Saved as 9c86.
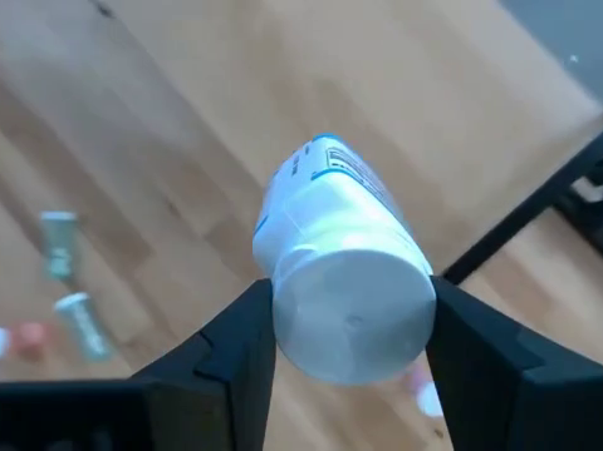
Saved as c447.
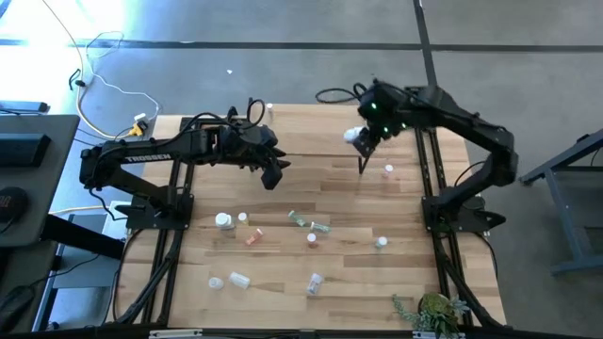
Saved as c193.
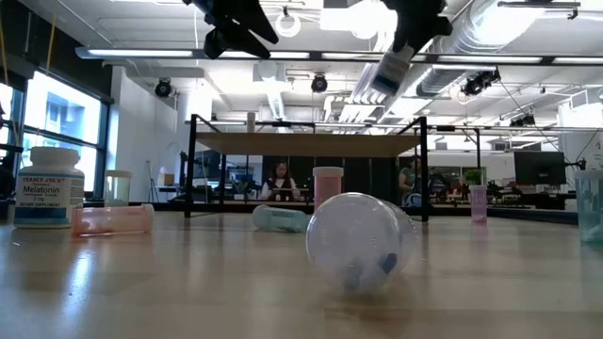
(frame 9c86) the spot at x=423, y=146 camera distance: 253 millimeters
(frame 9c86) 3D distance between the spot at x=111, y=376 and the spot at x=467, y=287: 353 millimeters
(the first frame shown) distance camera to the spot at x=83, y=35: 429 millimeters
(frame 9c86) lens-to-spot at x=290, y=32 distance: 267 millimeters
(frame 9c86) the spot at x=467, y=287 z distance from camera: 388 millimeters
